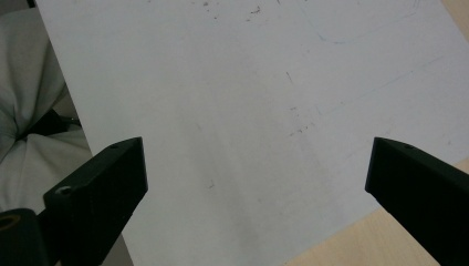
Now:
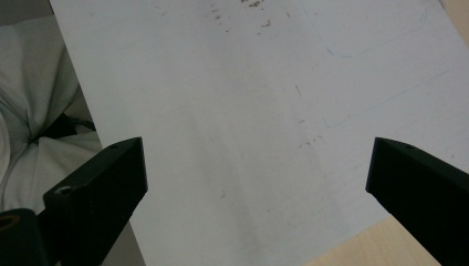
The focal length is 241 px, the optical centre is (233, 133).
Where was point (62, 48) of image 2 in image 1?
[47, 38]
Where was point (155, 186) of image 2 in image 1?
hidden
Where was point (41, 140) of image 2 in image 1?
[30, 137]
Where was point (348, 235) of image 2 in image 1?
[343, 225]
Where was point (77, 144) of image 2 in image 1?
[68, 141]
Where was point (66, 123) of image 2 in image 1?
[56, 120]
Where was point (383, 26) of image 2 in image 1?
[376, 11]
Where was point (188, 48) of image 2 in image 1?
[175, 35]
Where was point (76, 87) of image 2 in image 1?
[65, 81]
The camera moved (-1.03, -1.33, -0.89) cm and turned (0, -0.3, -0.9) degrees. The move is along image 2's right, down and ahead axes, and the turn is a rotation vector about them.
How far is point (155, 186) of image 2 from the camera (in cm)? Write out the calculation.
Match in image 1: hidden, so can't triangulate
Depth ≈ 25.9 cm
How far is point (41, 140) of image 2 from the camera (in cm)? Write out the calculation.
Match in image 1: (30, 137)
Lens distortion: small
With the camera's turn undone = (30, 137) rotated by (0, 0.3, 0.9) degrees = (32, 134)
Parallax in x = 32 - 41 = -9 px, too small to triangulate
Depth ≈ 39.5 cm
